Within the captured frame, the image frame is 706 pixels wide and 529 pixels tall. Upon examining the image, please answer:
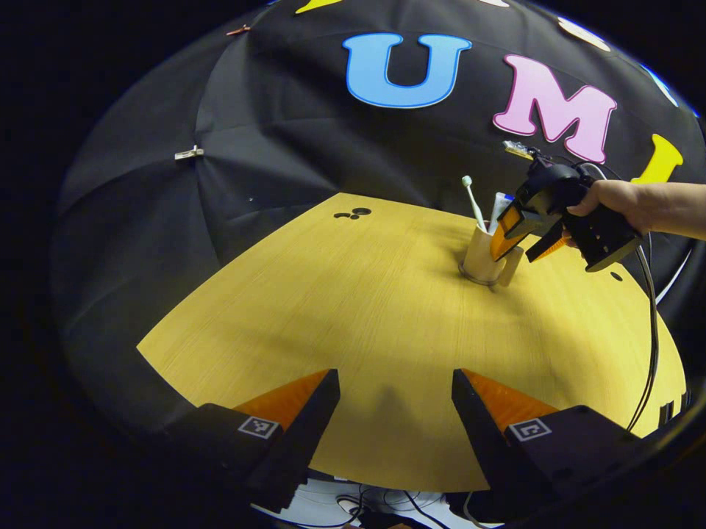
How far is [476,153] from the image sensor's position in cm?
49.0

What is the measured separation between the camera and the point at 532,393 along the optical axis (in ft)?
0.588

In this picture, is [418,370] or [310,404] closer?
[310,404]

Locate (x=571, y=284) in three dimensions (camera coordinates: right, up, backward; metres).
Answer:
(0.489, -0.051, -0.362)

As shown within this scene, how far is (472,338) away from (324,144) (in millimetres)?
657

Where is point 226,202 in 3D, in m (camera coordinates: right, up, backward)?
(-0.389, 0.207, -0.613)

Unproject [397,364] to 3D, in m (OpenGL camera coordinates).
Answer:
(0.047, -0.131, -0.244)

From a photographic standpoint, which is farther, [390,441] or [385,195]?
[385,195]

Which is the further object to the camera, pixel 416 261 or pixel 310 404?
pixel 416 261

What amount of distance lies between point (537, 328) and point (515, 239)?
16.8 centimetres

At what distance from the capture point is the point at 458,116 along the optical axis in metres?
0.434

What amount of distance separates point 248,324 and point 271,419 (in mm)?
235

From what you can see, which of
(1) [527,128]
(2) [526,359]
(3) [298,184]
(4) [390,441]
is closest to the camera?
(4) [390,441]

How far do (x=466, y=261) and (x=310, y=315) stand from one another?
290mm

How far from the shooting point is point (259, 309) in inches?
12.62

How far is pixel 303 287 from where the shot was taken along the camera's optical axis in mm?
365

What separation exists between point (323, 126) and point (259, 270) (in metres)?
0.486

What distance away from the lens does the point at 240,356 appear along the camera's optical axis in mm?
248

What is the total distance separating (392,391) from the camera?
213 millimetres

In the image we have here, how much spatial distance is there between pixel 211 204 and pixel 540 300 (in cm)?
85.2

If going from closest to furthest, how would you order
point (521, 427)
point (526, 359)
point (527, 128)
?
1. point (521, 427)
2. point (526, 359)
3. point (527, 128)

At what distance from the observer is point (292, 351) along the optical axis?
0.261 meters

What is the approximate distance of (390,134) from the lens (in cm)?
53.9
